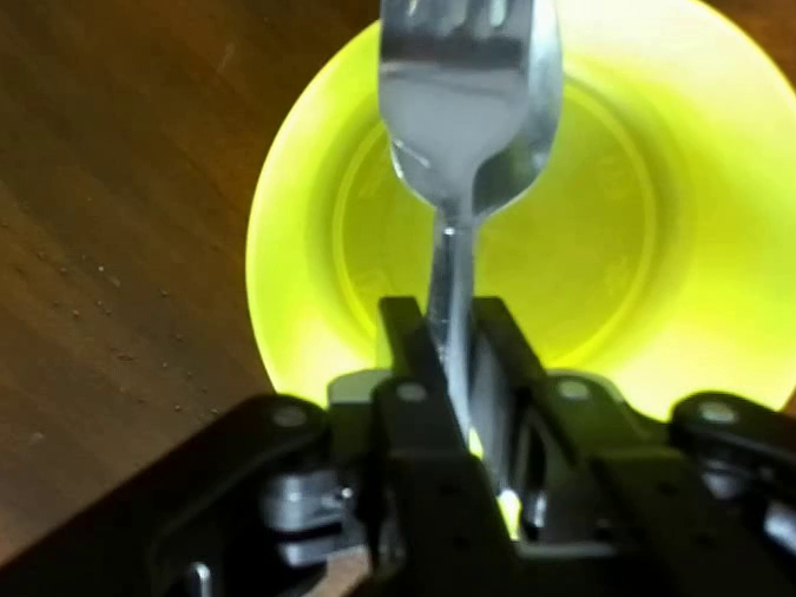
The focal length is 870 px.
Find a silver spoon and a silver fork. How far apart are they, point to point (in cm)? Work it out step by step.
Silver spoon: pixel (530, 153), depth ~ 16.7 cm
Silver fork: pixel (455, 96), depth ~ 16.2 cm
Difference across the image ~ 1.8 cm
Depth difference = 16.7 - 16.2 = 0.5 cm
Total distance = sqrt(difference across the image**2 + depth difference**2) = sqrt(1.8**2 + 0.5**2) = 1.9 cm
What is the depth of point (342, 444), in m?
0.124
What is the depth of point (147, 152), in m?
0.225
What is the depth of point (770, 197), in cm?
18.7
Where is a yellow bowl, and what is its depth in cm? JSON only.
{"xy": [765, 196], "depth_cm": 18.8}
